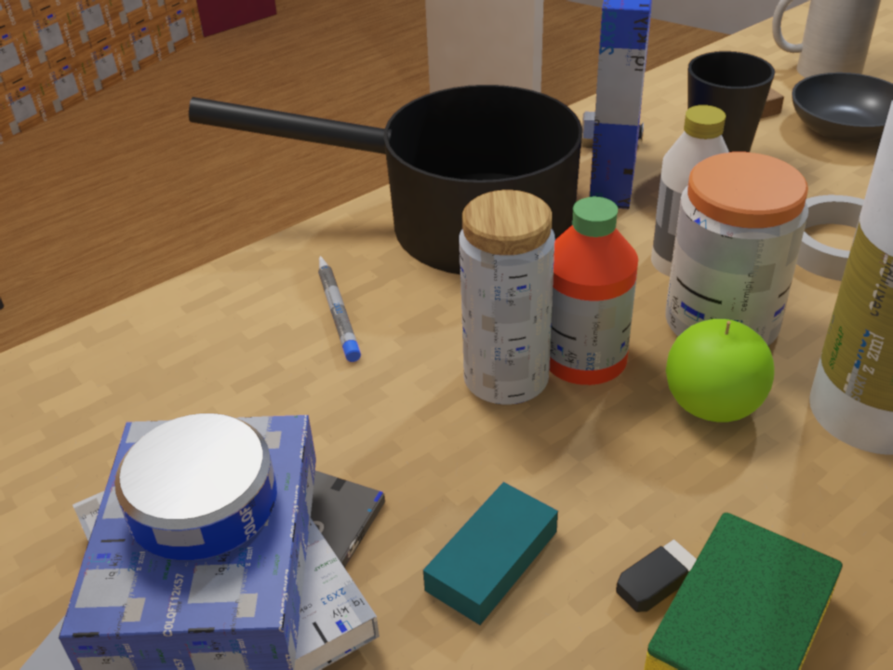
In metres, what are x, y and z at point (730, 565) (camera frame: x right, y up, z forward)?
(0.164, -0.133, 0.570)

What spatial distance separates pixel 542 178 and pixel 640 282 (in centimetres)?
12.4

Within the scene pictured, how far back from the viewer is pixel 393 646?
576 mm

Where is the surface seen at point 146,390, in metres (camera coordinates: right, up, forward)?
(-0.228, -0.042, 0.751)

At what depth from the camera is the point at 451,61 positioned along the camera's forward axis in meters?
2.818

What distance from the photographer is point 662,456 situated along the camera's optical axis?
682 millimetres

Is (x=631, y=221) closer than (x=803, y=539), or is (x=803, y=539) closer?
(x=803, y=539)

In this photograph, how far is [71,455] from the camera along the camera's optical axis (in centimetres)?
70.2

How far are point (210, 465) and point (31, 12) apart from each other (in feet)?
9.137

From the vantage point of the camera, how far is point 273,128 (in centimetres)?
84.5

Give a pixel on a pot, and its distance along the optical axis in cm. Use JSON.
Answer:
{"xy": [447, 148], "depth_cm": 94.1}

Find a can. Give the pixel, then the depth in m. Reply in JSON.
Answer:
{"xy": [196, 487], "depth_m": 0.531}

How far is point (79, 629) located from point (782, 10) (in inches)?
37.02

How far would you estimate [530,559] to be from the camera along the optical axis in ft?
2.013

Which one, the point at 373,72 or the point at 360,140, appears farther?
the point at 373,72

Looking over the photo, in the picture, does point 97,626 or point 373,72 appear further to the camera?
point 373,72

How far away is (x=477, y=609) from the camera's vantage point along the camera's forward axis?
1.887 ft

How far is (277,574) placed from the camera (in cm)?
52.9

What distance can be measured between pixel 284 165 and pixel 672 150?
84.59 inches
